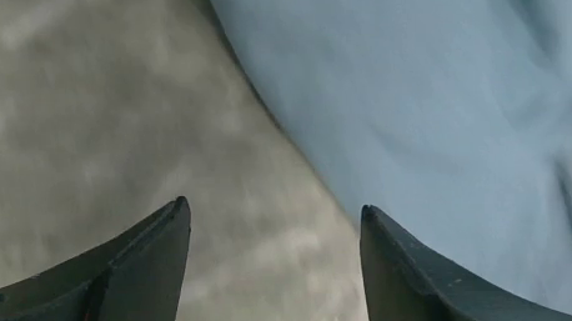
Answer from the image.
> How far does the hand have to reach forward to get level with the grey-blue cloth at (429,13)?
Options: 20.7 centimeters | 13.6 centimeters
13.6 centimeters
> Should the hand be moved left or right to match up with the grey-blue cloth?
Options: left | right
right
